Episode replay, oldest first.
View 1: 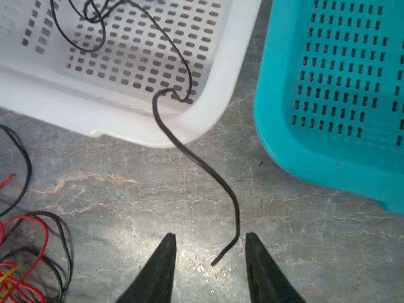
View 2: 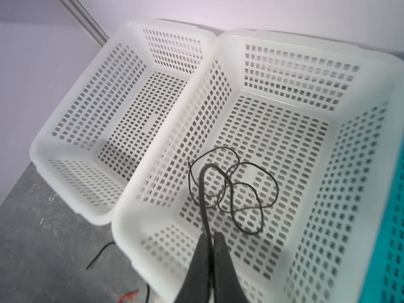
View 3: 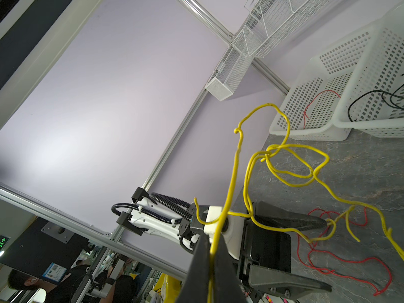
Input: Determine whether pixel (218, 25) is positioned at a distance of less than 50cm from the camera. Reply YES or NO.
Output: NO
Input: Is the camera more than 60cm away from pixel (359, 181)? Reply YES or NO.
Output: NO
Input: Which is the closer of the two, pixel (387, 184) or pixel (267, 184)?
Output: pixel (387, 184)
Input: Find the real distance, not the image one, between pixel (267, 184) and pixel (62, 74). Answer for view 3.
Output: 90.9cm
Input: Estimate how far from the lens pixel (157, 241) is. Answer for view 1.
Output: 19.5cm
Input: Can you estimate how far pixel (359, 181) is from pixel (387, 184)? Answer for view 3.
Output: 5.2cm
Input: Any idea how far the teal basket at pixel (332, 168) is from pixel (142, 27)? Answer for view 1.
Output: 22.7cm
